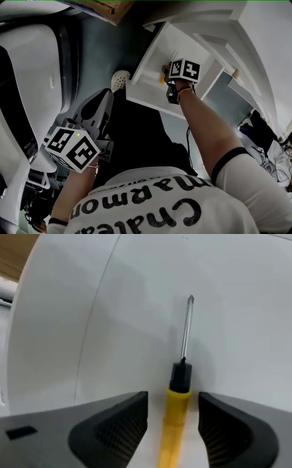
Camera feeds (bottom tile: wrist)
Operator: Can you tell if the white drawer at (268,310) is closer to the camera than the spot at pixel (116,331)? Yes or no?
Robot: yes
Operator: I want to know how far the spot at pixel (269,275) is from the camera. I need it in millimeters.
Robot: roughly 70 mm
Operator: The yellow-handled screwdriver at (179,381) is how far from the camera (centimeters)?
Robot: roughly 10.9 cm
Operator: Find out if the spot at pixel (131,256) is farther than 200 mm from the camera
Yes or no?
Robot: no
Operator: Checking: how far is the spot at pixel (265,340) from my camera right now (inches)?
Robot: roughly 3.1 in
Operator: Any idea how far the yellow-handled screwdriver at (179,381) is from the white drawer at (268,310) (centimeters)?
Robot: roughly 9.3 cm
